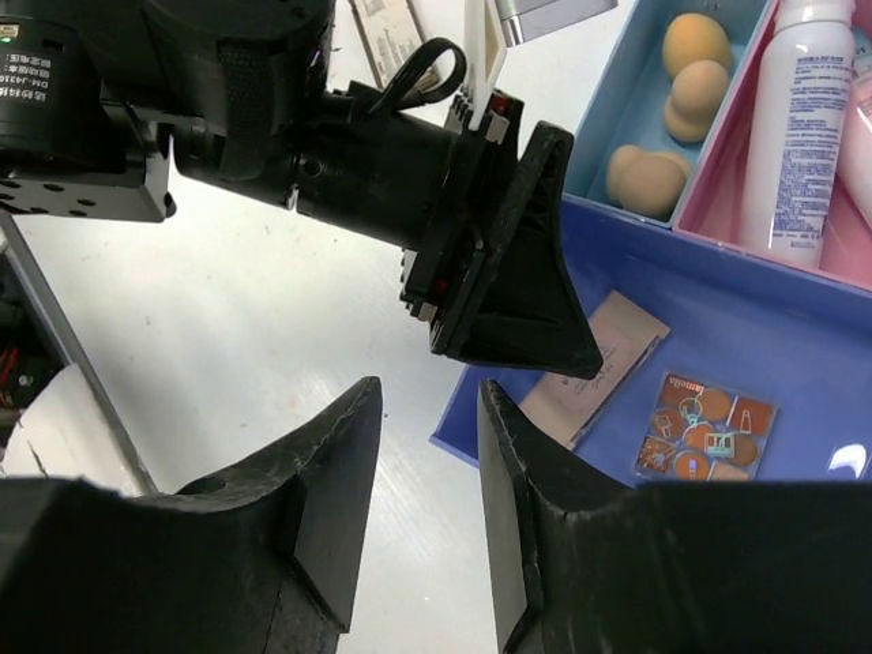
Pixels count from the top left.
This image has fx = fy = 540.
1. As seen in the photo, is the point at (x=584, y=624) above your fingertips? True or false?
false
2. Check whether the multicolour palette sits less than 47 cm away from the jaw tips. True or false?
true
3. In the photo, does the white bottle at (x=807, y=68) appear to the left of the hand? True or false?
false
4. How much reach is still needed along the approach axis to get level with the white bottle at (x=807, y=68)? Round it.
20 cm
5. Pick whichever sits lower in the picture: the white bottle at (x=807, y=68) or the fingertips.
the fingertips
